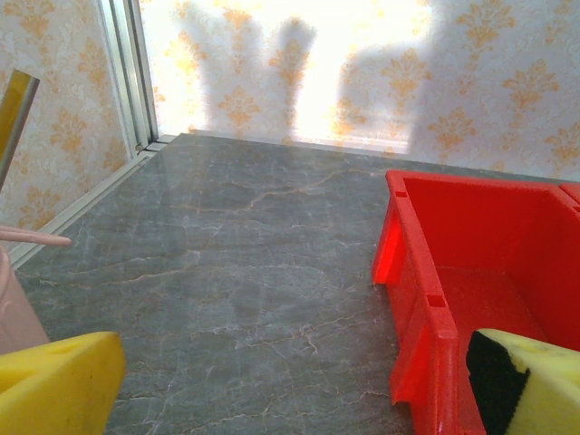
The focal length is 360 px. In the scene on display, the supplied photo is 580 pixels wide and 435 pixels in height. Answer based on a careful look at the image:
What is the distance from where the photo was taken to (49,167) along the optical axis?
378 millimetres

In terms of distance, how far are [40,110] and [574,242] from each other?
465mm

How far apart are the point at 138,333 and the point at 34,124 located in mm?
263

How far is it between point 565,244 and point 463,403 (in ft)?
0.39

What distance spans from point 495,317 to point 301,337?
0.14m

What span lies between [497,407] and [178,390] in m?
0.17

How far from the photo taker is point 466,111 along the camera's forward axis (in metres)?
0.44

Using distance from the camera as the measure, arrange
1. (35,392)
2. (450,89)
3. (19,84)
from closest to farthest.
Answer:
1. (35,392)
2. (19,84)
3. (450,89)

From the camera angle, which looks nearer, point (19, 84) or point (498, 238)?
point (19, 84)

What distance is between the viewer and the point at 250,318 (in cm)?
23.8

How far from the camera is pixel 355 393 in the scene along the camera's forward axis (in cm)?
19.8

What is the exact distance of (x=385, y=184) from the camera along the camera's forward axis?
40.4 cm

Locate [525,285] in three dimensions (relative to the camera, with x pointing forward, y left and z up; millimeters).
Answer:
(257, -175, -49)

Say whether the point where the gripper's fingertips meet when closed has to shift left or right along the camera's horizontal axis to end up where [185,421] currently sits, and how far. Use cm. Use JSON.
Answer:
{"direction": "left", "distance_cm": 5.3}

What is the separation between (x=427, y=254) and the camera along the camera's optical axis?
7.01 inches

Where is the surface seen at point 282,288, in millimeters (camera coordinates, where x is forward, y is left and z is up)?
(262, 2, -52)

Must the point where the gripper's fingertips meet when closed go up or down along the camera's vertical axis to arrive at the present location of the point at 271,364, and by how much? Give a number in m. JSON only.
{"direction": "down", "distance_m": 0.052}

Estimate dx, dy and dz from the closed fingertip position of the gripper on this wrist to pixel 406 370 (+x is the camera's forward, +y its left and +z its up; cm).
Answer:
(8.0, -5.8, -4.0)

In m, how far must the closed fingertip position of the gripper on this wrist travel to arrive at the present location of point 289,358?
0.13

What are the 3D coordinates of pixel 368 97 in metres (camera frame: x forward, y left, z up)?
(0.456, -0.106, 0.155)

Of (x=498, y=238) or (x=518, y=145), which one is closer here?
(x=498, y=238)

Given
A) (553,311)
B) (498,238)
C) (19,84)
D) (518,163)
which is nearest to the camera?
(19,84)

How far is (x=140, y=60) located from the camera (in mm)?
468

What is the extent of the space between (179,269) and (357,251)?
145mm

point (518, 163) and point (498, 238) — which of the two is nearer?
point (498, 238)

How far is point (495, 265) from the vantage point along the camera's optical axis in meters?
0.28

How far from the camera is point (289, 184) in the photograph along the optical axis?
39.2 cm
